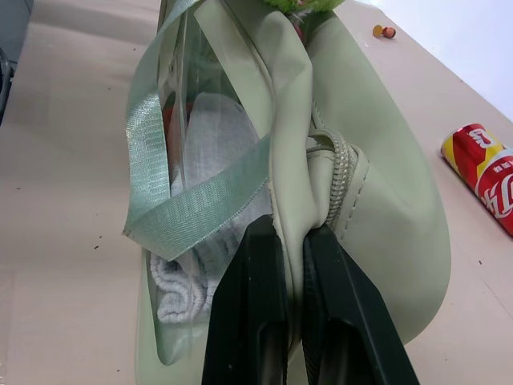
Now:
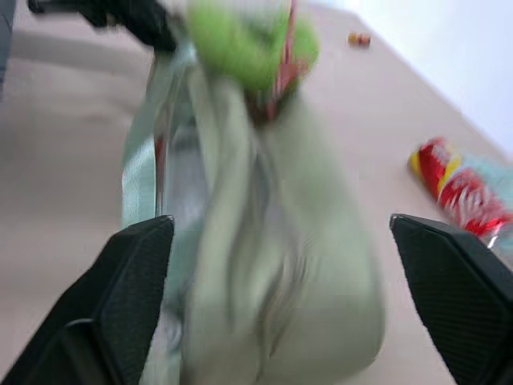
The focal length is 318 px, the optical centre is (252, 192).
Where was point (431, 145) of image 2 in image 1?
[468, 128]
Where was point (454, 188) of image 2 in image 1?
[495, 171]
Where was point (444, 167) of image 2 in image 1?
[484, 149]
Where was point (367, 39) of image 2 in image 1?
[392, 32]
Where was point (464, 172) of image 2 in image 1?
[507, 155]
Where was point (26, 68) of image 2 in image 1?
[46, 37]
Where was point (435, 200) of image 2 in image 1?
[471, 189]
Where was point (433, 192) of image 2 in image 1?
[468, 180]
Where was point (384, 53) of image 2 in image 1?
[411, 45]
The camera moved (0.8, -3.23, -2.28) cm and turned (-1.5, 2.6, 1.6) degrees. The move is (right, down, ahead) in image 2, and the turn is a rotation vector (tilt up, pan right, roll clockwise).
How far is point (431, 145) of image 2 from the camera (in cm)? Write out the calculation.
Same point in image 1: (468, 128)
Lens distortion: small
Corrected for the turn = (468, 128) rotated by (1.5, -2.6, -1.6) degrees = (447, 116)
Disparity in y = 116 - 145 = -29 px
Pixels from centre = 116 - 192 = -76 px
Depth = (focal length * move down - pixels from centre * move ahead) / disparity = (318 * (-3.23) - (-76) * (-2.28)) / (-29) = (-1027.14 - 173.28) / (-29) = -1200.42 / (-29) = 41.4 cm
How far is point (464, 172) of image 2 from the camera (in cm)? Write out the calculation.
Same point in image 1: (507, 155)
Lens distortion: small
Corrected for the turn = (507, 155) rotated by (1.5, -2.6, -1.6) degrees = (484, 141)
Disparity in y = 141 - 172 = -31 px
Pixels from centre = 141 - 192 = -51 px
Depth = (focal length * move down - pixels from centre * move ahead) / disparity = (318 * (-3.23) - (-51) * (-2.28)) / (-31) = (-1027.14 - 116.28) / (-31) = -1143.42 / (-31) = 36.9 cm
